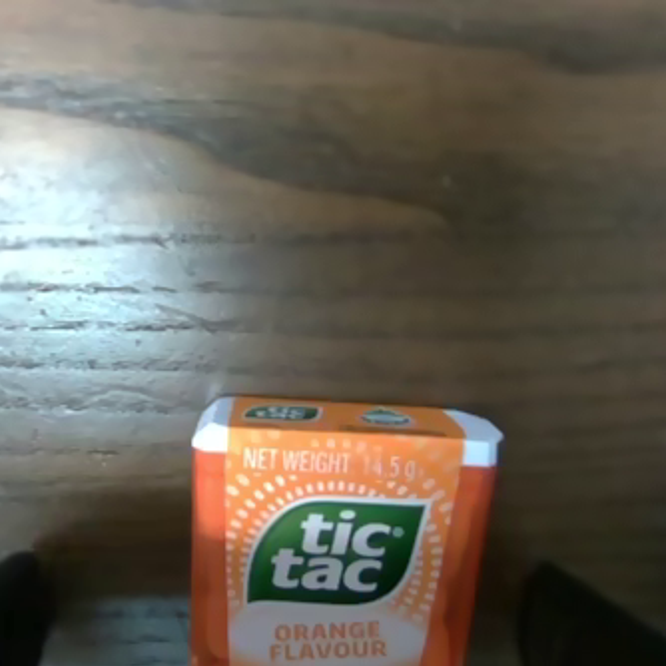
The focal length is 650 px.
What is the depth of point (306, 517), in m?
0.080
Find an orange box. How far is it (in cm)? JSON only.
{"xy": [343, 487], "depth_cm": 7.9}
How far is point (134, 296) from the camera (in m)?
0.088
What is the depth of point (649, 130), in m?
0.085
